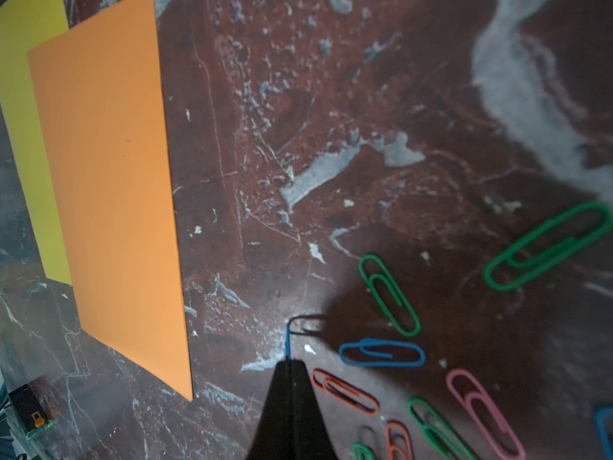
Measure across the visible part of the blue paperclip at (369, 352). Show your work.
True span ≈ 3.0 cm
Opposite edges: (338, 352), (424, 353)
Apparent span = sqrt((424 - 338)^2 + (353 - 352)^2) = 86 px
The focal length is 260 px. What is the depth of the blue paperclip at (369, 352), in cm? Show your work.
Distance = focal length * true span / apparent span = 260 * 3.0 / 86 = 9.1 cm
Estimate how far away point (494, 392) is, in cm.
7.7
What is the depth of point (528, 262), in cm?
6.7
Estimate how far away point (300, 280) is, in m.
0.105
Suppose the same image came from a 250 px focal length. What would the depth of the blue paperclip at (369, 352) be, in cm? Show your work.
Distance = focal length * true span / apparent span = 250 * 3.0 / 86 = 8.7 cm
